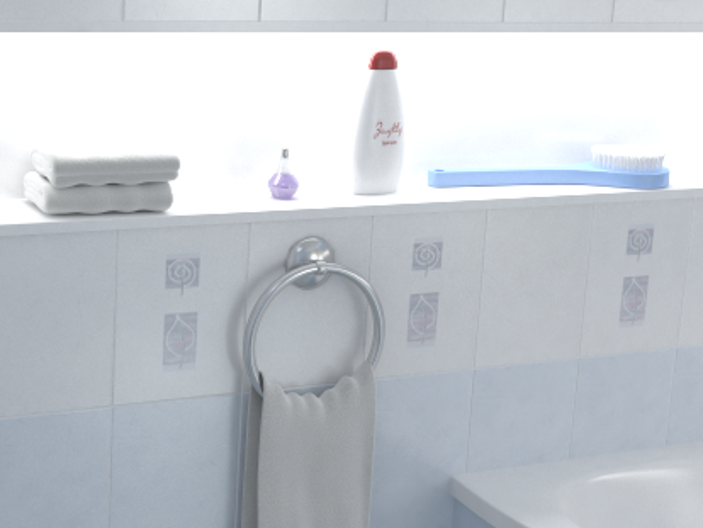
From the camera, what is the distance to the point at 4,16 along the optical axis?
7.79ft

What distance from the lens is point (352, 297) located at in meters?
2.83

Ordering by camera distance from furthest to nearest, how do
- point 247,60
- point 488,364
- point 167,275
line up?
1. point 488,364
2. point 247,60
3. point 167,275

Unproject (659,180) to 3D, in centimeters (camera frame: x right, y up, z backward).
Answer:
(62, 17, -314)

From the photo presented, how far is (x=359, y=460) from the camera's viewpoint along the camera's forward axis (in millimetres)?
2845

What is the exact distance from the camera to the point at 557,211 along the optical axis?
3.02 metres

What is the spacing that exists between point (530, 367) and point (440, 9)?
761 millimetres

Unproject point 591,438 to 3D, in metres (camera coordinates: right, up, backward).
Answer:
(0.49, -0.36, -3.20)

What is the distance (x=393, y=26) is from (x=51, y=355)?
85 cm

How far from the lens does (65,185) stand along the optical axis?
252 cm

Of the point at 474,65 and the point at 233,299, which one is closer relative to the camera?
the point at 233,299

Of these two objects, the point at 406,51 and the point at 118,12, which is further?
the point at 406,51

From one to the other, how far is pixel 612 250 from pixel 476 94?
16.4 inches

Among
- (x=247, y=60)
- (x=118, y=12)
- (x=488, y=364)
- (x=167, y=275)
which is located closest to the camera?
(x=118, y=12)

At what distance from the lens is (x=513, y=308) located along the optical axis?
9.91ft

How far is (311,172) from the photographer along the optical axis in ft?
9.66

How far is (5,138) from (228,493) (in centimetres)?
77

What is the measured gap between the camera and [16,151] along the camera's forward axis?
2.64 metres

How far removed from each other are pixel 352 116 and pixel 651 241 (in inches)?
26.8

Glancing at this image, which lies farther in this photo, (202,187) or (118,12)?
(202,187)

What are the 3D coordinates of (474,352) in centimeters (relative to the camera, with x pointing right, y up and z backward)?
(24, -17, -300)

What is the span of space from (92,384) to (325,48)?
80cm

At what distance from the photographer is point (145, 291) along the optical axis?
2.62 m
